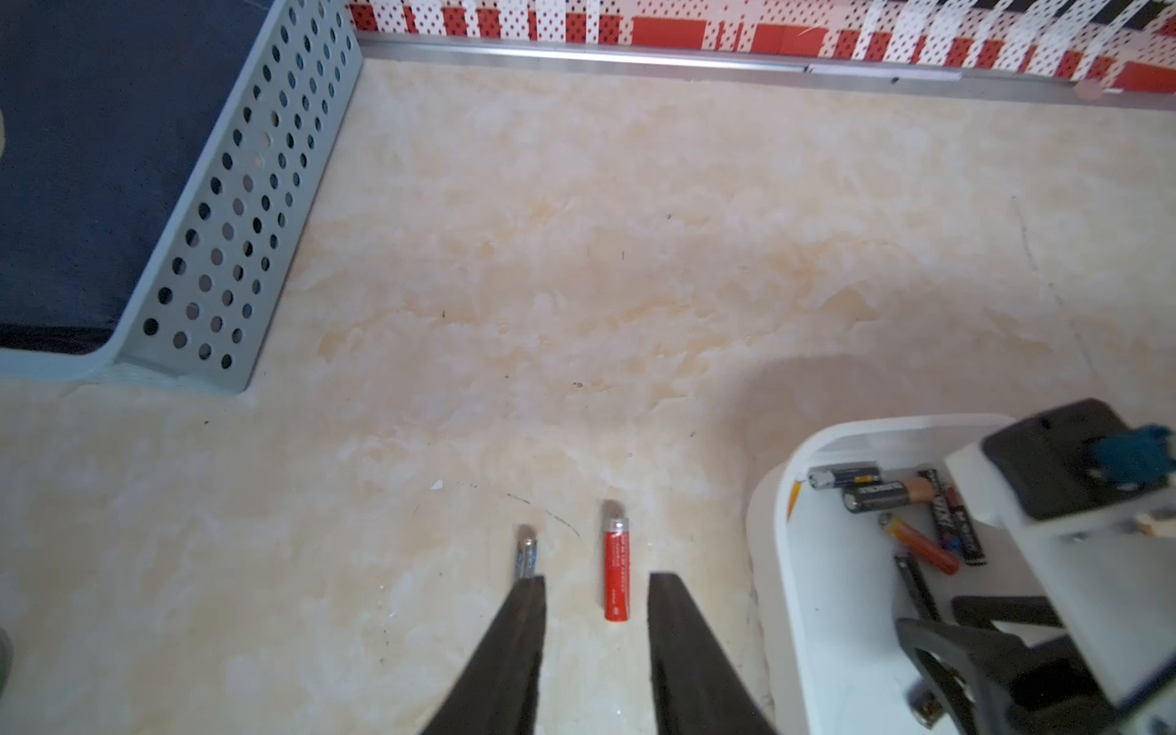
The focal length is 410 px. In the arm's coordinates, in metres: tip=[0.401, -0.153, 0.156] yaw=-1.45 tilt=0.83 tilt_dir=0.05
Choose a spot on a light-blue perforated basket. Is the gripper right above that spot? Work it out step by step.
Light-blue perforated basket: pixel (235, 210)
Spot straight below the gripper: (572, 556)
Offset right in the image ≈ -0.187 m
Offset up in the image ≈ 0.165 m
Image right, in the arm's axes = (cos(yaw), sin(yaw)) = (cos(-1.45), sin(-1.45)) = (0.121, -0.993)
Image up, in the arm's axes = (-sin(yaw), cos(yaw)) = (0.993, 0.121)
Move = offset right × image right + offset up × image up = -0.187 × (0.121, -0.993) + 0.165 × (0.993, 0.121) = (0.141, 0.206) m
Goal = tip + move = (0.401, -0.153) + (0.141, 0.206) = (0.542, 0.053) m
Distance to move = √(0.141² + 0.206²) = 0.250 m
Lined up (within 0.02 m)? 0.250 ≥ 0.02, so no
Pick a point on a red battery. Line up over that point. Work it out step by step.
Red battery: pixel (616, 570)
Spot straight below the gripper: (572, 556)
Offset right in the image ≈ 0.023 m
Offset up in the image ≈ -0.007 m
Image right, in the arm's axes = (cos(yaw), sin(yaw)) = (cos(-1.45), sin(-1.45)) = (0.121, -0.993)
Image up, in the arm's axes = (-sin(yaw), cos(yaw)) = (0.993, 0.121)
Move = offset right × image right + offset up × image up = 0.023 × (0.121, -0.993) + (-0.007) × (0.993, 0.121) = (-0.004, -0.024) m
Goal = tip + move = (0.401, -0.153) + (-0.004, -0.024) = (0.397, -0.177) m
Distance to move = √((-0.004)² + (-0.024)²) = 0.024 m
Lined up to begin with (within 0.02 m)? 0.024 ≥ 0.02, so no
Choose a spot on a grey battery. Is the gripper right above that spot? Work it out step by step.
Grey battery: pixel (525, 559)
Spot straight below the gripper: (572, 556)
Offset right in the image ≈ -0.025 m
Offset up in the image ≈ -0.001 m
Image right, in the arm's axes = (cos(yaw), sin(yaw)) = (cos(-1.45), sin(-1.45)) = (0.121, -0.993)
Image up, in the arm's axes = (-sin(yaw), cos(yaw)) = (0.993, 0.121)
Move = offset right × image right + offset up × image up = -0.025 × (0.121, -0.993) + (-0.001) × (0.993, 0.121) = (-0.004, 0.025) m
Goal = tip + move = (0.401, -0.153) + (-0.004, 0.025) = (0.397, -0.128) m
Distance to move = √((-0.004)² + 0.025²) = 0.025 m
Lined up (within 0.02 m)? 0.025 ≥ 0.02, so no
